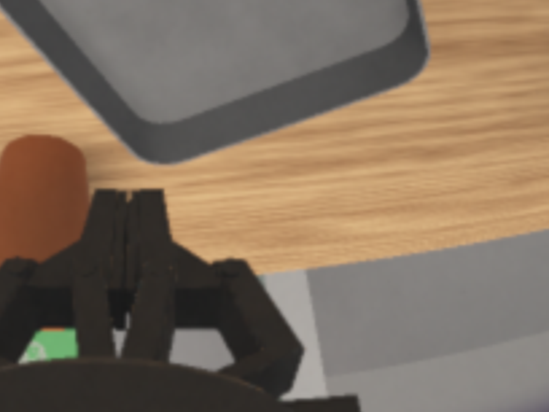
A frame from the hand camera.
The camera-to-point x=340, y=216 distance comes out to 53.4 cm.
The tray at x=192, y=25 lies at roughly 32.1 cm from the camera.
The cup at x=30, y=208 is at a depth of 34.0 cm.
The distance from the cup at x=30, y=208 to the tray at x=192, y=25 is 14.5 cm.
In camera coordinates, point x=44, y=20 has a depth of 28.6 cm.
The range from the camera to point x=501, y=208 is 58.0 cm.
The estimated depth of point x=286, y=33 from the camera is 33.8 cm.
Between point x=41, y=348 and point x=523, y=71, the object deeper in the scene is point x=41, y=348.
